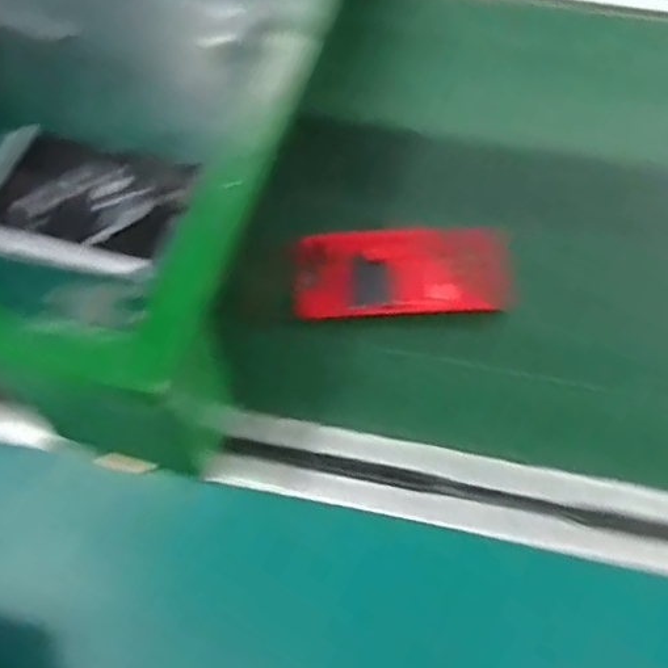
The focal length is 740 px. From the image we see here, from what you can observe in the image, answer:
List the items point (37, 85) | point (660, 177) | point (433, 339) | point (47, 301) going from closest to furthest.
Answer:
point (47, 301) → point (37, 85) → point (433, 339) → point (660, 177)

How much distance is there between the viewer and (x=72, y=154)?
36.7cm

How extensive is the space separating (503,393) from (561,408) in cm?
3.7

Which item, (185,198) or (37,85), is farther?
(37,85)

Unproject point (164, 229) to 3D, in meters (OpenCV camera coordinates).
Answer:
(-0.079, -0.049, 0.348)

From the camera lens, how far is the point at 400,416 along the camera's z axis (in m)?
0.460

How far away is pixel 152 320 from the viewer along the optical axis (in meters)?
0.327

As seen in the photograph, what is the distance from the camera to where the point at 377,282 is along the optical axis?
0.458 m

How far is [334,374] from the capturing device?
44.9cm

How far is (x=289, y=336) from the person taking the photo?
1.463 ft

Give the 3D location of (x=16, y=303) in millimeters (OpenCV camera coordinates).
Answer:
(-137, -14, 330)

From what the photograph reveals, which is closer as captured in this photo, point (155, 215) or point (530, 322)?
point (155, 215)

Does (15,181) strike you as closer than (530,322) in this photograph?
Yes

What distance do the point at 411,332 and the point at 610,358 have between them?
4.96 inches

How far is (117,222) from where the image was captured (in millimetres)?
349

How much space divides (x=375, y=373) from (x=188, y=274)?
0.158 metres

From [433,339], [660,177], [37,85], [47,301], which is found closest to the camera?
[47,301]

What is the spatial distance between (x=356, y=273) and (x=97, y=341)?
0.180 meters

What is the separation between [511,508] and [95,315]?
23.1 cm

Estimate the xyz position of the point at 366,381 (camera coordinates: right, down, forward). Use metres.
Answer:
(0.021, 0.028, 0.454)

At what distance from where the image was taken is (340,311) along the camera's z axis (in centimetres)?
44.6

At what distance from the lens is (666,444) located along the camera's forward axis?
43.7cm

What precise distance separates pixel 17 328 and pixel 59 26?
0.213 m
